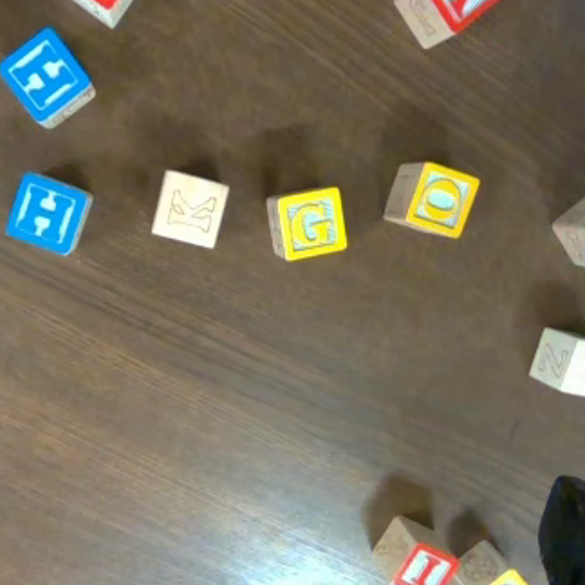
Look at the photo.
1. Is the blue-framed cube at pixel <53, 204> too wide to fit in a gripper that opens to 0.6 in?
[A] Yes
[B] No
[A]
2. Measured from the camera's view, what's the offset of the blue-framed cube at pixel <53, 204> from the block at pixel <44, 74> in left/right, up/down and forward/back?
[A] 0.0 in to the right, 2.2 in up and 0.4 in forward
[B] 0.0 in to the right, 2.2 in down and 0.4 in forward
[B]
